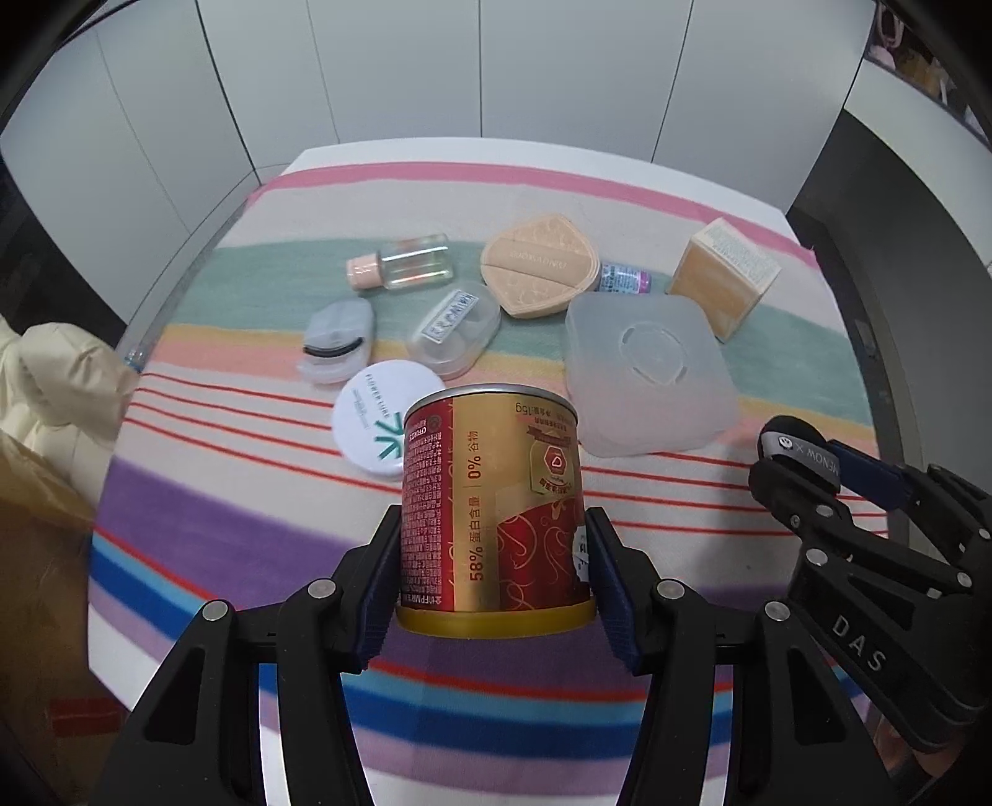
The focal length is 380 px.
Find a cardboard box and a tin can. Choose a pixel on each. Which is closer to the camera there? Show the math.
Cardboard box: pixel (725, 273), depth ≈ 16.7 cm
Tin can: pixel (494, 561), depth ≈ 7.9 cm
Compare the depths: 7.9 < 16.7
Closer to the camera: tin can
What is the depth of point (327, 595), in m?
0.07
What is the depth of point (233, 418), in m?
0.18
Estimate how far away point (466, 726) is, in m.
0.12
